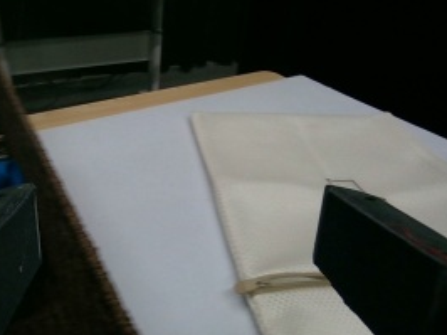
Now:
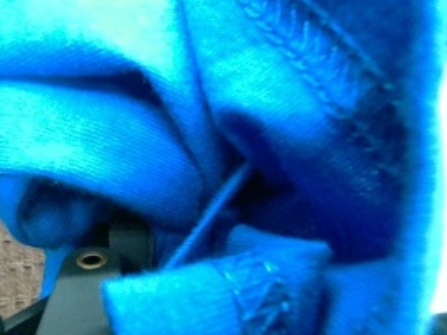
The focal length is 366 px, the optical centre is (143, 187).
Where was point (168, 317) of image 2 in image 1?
out of view
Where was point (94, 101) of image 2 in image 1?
out of view
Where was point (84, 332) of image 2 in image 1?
out of view
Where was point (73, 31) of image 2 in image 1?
out of view
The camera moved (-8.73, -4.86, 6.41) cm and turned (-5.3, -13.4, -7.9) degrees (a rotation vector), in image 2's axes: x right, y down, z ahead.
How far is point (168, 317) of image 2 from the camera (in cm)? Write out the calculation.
In image 1: out of view, so can't triangulate
Depth by eye ≈ 5.6 cm
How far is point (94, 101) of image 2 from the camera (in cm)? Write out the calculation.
In image 1: out of view, so can't triangulate
Depth by eye ≈ 7.5 cm
